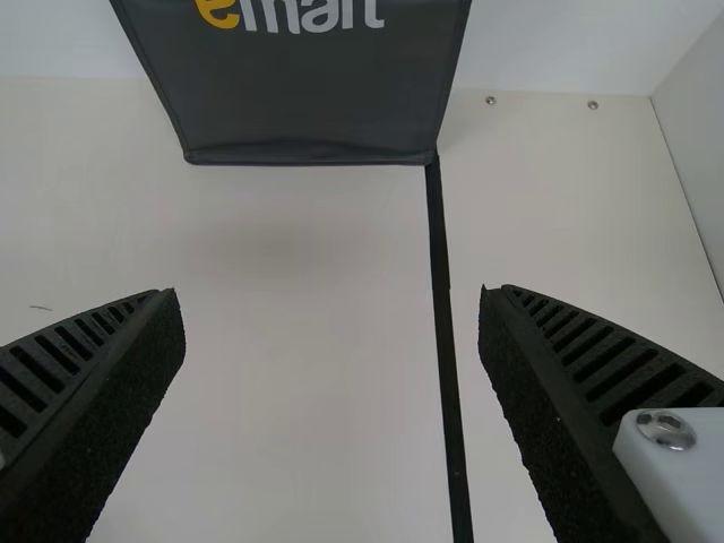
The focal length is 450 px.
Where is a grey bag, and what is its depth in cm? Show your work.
Position in the image: (306, 102)
Endpoints: (152, 83), (451, 83)
Size in pixels = 451 - 152 = 299 px
Actual size: about 29.0 cm
Depth = focal length * actual size / size in pixels = 450 * 29.0 / 299 = 43.6 cm
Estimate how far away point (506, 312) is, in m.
0.101
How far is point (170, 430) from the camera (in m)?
0.401
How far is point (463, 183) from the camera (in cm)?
53.1
